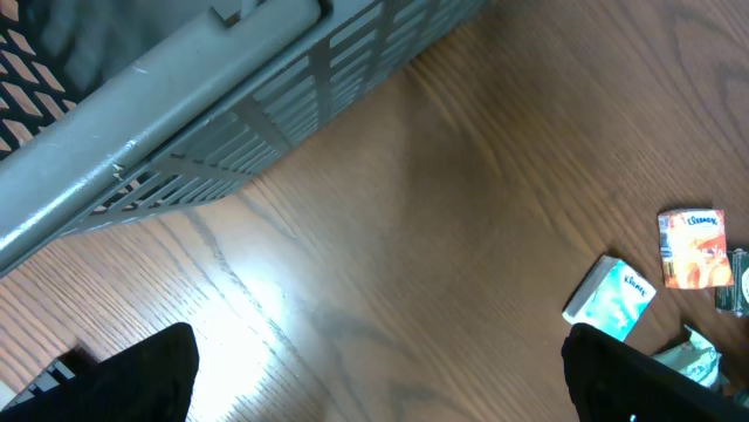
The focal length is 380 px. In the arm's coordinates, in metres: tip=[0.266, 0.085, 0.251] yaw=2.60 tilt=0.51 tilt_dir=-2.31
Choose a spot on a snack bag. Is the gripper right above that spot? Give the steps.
Snack bag: pixel (693, 227)
Spot straight below the gripper: (344, 259)
Offset right in the image: about 0.325 m
Offset up in the image: about 0.034 m
Image right, in the arm's axes = (cos(yaw), sin(yaw)) = (cos(2.60), sin(2.60)) = (-0.857, 0.516)
Image up, in the arm's axes = (-sin(yaw), cos(yaw)) = (-0.516, -0.857)
Move = offset right * image right + offset up * image up = 0.325 * (-0.857, 0.516) + 0.034 * (-0.516, -0.857) = (-0.296, 0.139) m
Goal = tip + move = (0.266, 0.085) + (-0.296, 0.139) = (-0.030, 0.224) m
Distance to move = sqrt((-0.296)^2 + 0.139^2) = 0.327 m
Lined up (within 0.02 m)? 0.327 >= 0.02, so no
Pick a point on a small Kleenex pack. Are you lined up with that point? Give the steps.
Small Kleenex pack: pixel (614, 293)
Spot straight below the gripper: (344, 259)
Offset right in the image: about 0.248 m
Offset up in the image: about -0.027 m
Image right, in the arm's axes = (cos(yaw), sin(yaw)) = (cos(2.60), sin(2.60)) = (-0.857, 0.516)
Image up, in the arm's axes = (-sin(yaw), cos(yaw)) = (-0.516, -0.857)
Move = offset right * image right + offset up * image up = 0.248 * (-0.857, 0.516) + (-0.027) * (-0.516, -0.857) = (-0.199, 0.151) m
Goal = tip + move = (0.266, 0.085) + (-0.199, 0.151) = (0.067, 0.236) m
Distance to move = sqrt((-0.199)^2 + 0.151^2) = 0.250 m
Lined up (within 0.02 m)? 0.250 >= 0.02, so no
